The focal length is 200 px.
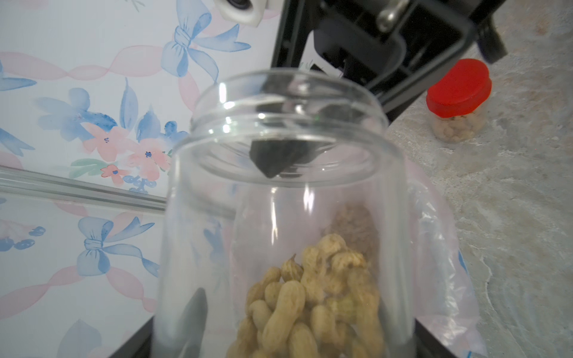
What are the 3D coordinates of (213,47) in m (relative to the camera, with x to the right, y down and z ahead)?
(-0.148, -0.269, 0.427)

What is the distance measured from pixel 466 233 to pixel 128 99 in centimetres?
67.9

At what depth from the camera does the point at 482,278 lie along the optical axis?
1.010 feet

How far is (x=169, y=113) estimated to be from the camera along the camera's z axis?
471mm

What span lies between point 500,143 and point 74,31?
72.3 centimetres

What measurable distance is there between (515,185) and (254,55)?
535 mm

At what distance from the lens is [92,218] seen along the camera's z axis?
0.458 metres

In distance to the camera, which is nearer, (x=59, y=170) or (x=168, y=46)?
(x=168, y=46)

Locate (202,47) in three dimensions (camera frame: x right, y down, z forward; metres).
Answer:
(-0.168, -0.264, 0.420)

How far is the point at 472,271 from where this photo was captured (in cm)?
31.7

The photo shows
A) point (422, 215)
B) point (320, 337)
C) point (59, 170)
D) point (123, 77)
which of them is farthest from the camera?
point (59, 170)

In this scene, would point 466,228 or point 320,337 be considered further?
point 466,228

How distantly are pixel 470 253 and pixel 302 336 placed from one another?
397 mm

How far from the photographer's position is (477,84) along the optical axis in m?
0.261

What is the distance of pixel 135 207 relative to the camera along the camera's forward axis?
542 mm

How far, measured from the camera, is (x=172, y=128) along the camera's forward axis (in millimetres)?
495

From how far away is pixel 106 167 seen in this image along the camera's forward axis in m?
0.481
